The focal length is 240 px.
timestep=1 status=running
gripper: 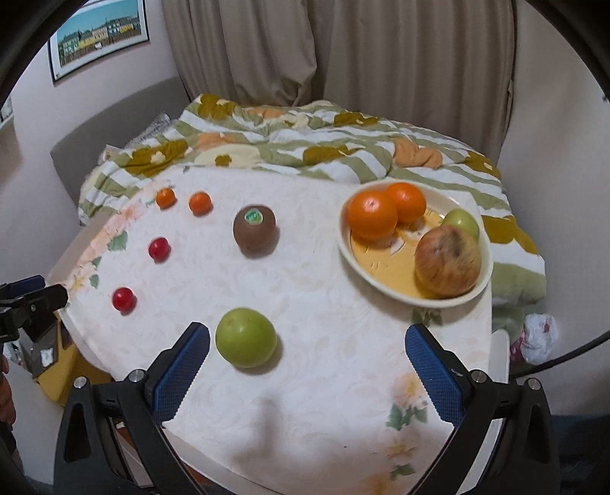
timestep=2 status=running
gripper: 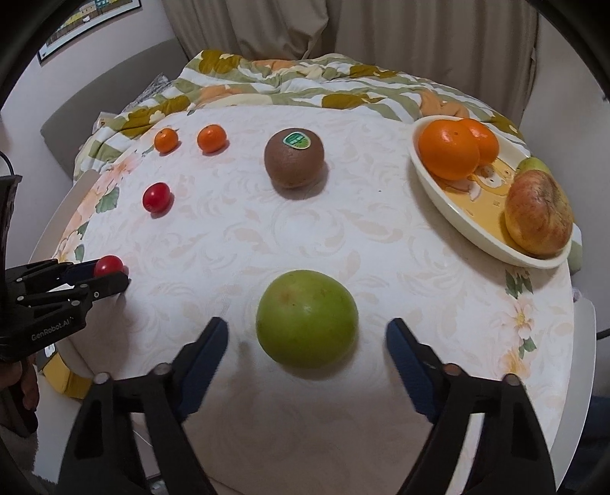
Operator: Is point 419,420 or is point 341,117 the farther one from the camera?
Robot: Point 341,117.
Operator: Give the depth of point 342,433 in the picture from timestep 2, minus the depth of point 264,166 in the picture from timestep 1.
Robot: -66.0 cm.
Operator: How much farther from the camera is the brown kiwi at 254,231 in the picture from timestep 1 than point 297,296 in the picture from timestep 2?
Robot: 15.6 cm.
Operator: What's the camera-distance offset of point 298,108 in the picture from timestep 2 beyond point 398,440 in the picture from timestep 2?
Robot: 18.3 cm.
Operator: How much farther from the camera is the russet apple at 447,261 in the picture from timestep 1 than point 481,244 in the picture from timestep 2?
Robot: 4.9 cm.
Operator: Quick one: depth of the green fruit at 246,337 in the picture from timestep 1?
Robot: 17.1 cm.
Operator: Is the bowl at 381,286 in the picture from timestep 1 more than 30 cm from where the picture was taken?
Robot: No.
